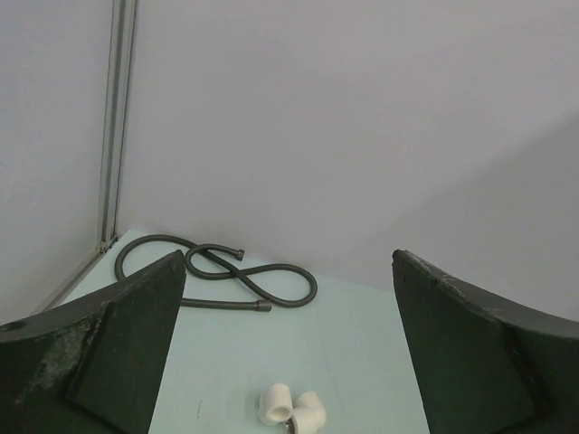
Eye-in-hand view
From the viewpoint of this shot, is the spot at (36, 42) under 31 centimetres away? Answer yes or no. No
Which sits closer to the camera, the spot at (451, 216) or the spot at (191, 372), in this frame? The spot at (191, 372)
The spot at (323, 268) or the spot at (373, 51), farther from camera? The spot at (323, 268)
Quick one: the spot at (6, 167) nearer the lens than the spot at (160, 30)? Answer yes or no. Yes
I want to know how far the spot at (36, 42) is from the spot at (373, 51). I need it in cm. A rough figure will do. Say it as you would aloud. Fifty centimetres
